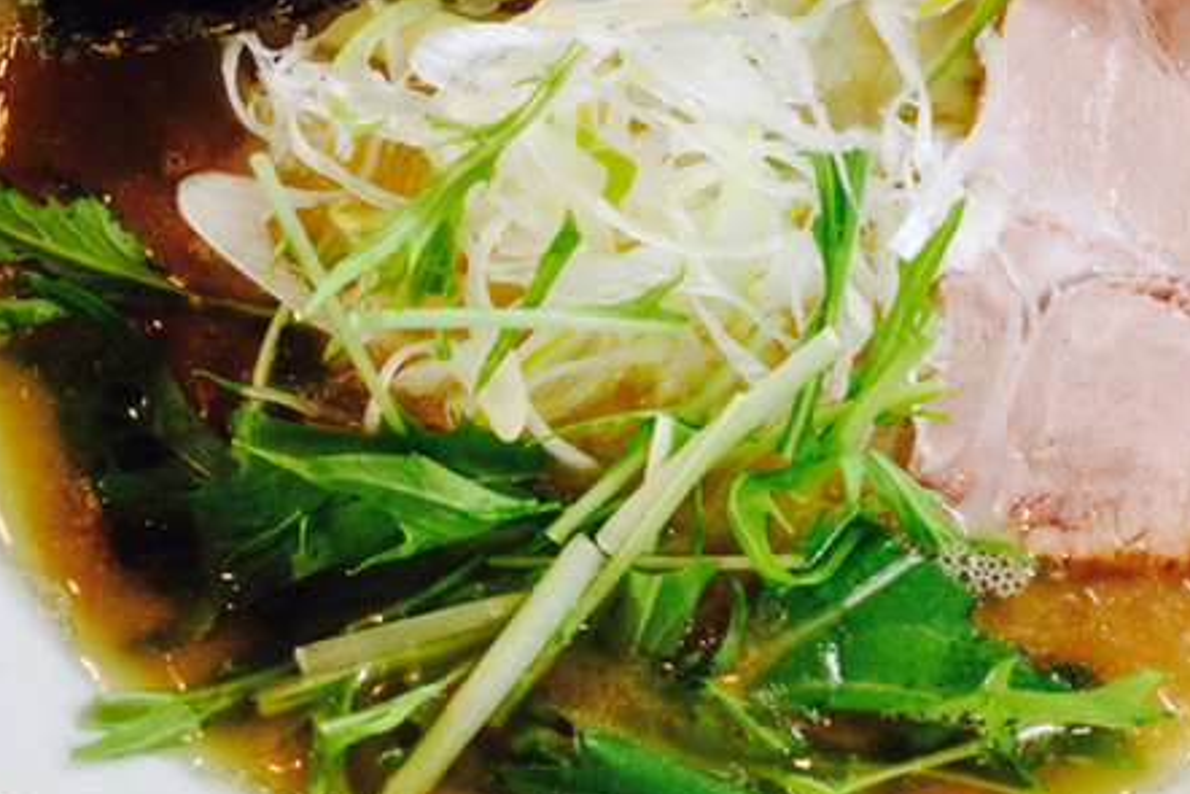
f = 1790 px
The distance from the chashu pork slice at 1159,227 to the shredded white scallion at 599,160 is 7.0 centimetres.
